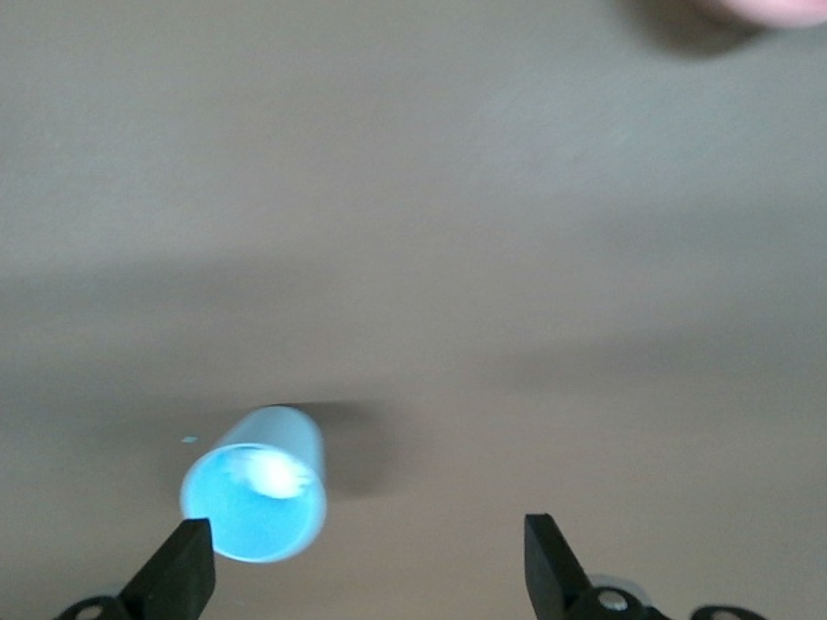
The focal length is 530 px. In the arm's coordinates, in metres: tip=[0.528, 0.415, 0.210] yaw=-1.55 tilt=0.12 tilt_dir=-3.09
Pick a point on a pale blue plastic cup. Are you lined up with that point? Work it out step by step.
Pale blue plastic cup: at (256, 485)
Spot straight below the gripper: (386, 346)
Error right in the picture ~ -0.086 m
Error up in the picture ~ -0.082 m
Picture right, in the arm's axes = (cos(yaw), sin(yaw)) = (cos(-1.55), sin(-1.55)) = (0.021, -1.000)
Picture up, in the arm's axes = (-sin(yaw), cos(yaw)) = (1.000, 0.021)
Move = error right * picture right + error up * picture up = -0.086 * (0.021, -1.000) + (-0.082) * (1.000, 0.021) = (-0.084, 0.084) m
Goal = tip + move = (0.528, 0.415) + (-0.084, 0.084) = (0.444, 0.499) m
Length of the move = sqrt((-0.084)**2 + 0.084**2) = 0.119 m
Lined up (within 0.02 m)? 0.119 >= 0.02, so no
